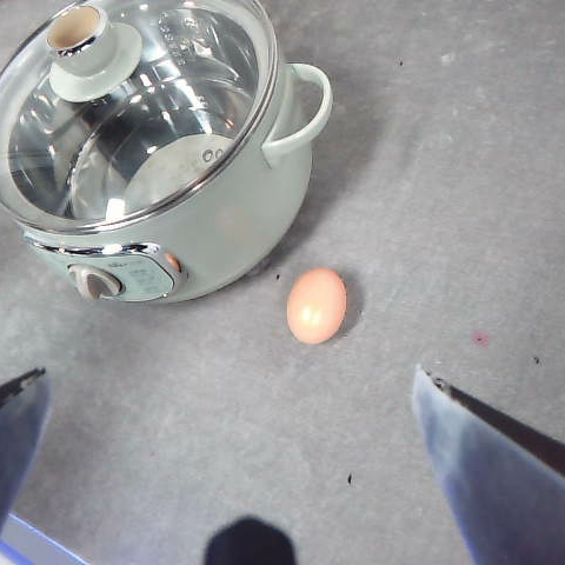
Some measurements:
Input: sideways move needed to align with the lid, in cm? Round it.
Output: 10 left
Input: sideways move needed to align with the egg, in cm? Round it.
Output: 5 right
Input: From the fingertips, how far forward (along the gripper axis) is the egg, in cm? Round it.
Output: 23
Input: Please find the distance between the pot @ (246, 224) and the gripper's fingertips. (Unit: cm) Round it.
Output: 25
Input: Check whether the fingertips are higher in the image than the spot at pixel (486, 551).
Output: Yes.
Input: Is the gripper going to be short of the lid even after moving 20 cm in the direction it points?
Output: Yes.
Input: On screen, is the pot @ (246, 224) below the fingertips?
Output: No.
